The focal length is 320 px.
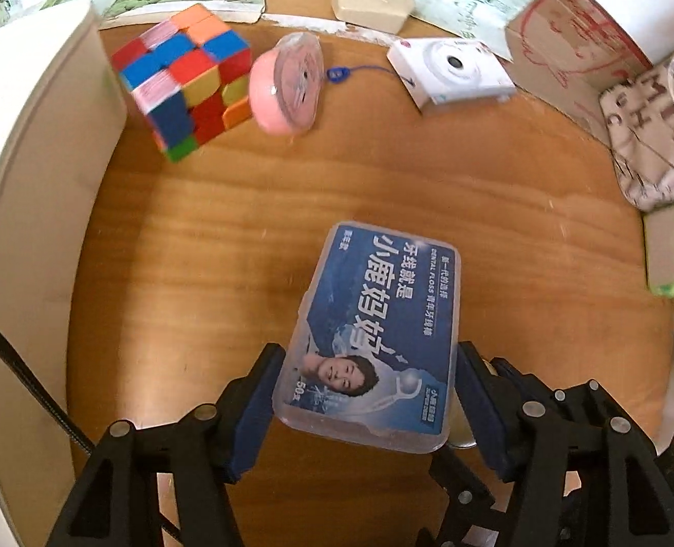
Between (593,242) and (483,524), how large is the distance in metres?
0.24

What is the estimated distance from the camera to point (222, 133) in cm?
15.8

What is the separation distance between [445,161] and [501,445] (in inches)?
6.68

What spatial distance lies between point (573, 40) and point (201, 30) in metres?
0.34

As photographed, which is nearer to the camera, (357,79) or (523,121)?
(357,79)

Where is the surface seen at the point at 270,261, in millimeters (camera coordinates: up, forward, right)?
(6, 158, -34)

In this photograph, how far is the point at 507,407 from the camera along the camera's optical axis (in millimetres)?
72

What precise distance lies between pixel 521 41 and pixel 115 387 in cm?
43.7

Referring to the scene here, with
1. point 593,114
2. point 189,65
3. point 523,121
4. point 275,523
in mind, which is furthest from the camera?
point 593,114

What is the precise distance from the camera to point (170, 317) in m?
0.14

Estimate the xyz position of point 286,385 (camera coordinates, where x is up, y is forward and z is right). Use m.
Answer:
(-0.036, 0.096, -0.017)

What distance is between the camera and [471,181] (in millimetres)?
187

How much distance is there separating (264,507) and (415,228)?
188 millimetres

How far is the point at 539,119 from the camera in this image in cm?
21.0

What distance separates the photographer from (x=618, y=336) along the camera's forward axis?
0.21 metres

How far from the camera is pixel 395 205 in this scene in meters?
0.17

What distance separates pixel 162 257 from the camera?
0.15 m

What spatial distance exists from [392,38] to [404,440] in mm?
250

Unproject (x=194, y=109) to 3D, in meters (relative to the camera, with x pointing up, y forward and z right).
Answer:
(0.075, 0.122, -0.068)

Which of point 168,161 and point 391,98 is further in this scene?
point 391,98

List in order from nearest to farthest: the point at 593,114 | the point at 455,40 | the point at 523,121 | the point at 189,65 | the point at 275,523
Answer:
the point at 189,65 → the point at 275,523 → the point at 455,40 → the point at 523,121 → the point at 593,114

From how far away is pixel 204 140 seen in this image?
0.15m

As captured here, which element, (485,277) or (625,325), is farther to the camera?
(625,325)
